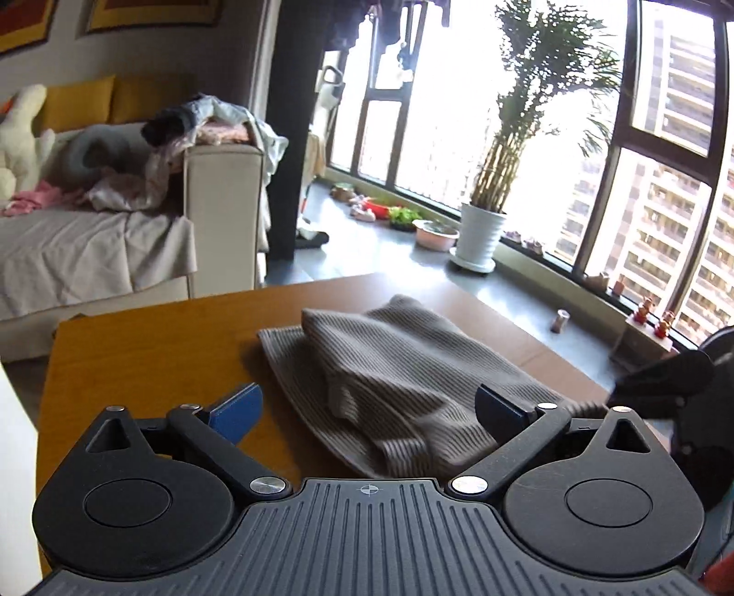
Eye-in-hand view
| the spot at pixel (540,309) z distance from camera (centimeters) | 177.9 |
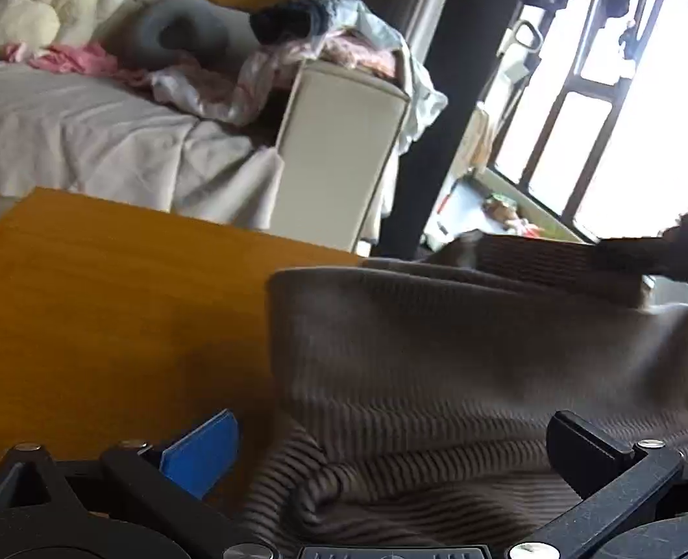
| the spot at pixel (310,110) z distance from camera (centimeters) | 92.0 |
